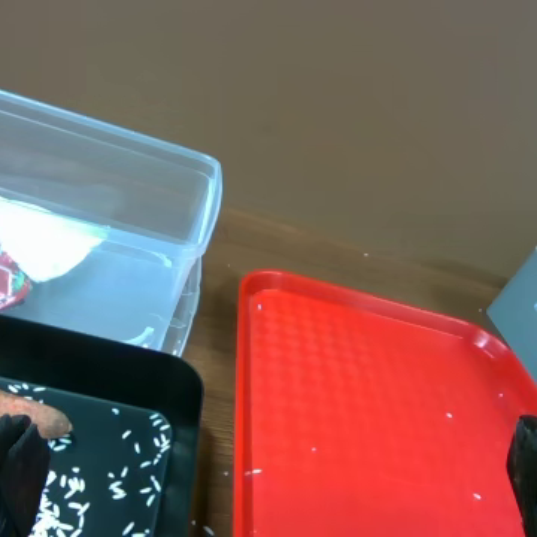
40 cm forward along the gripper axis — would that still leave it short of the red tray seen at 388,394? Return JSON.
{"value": false}
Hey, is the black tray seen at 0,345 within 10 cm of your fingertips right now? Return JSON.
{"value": false}
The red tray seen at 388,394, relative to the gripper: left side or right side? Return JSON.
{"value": "right"}
